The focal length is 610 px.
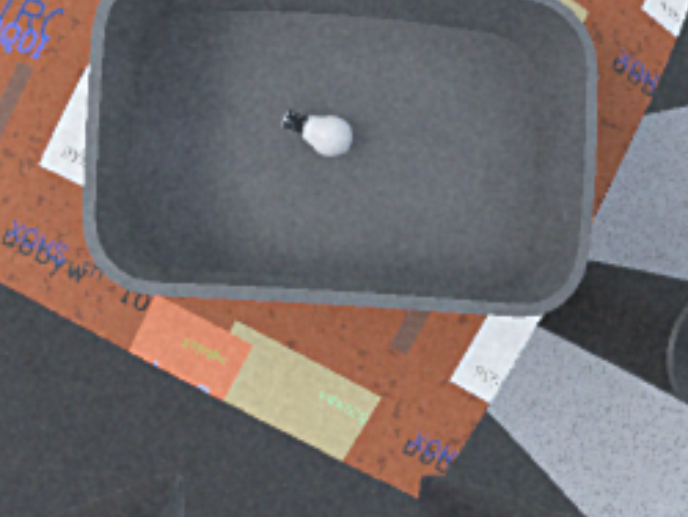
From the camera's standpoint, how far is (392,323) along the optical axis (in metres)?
0.388

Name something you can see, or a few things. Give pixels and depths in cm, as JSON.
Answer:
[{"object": "bin", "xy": [414, 174], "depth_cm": 37.9}, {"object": "bulb", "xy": [320, 133], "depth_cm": 35.0}]

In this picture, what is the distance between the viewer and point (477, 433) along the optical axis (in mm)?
1292

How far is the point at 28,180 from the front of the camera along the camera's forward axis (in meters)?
0.359

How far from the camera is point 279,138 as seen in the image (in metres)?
0.370

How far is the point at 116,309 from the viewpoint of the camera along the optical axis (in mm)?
371

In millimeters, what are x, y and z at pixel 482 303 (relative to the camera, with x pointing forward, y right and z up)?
(317, 73, -22)

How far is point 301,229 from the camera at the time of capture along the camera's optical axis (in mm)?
375

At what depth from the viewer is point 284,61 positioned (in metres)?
0.367

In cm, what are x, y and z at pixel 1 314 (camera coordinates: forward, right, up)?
(117.4, -73.8, -10.3)

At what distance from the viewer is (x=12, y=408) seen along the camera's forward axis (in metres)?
1.190
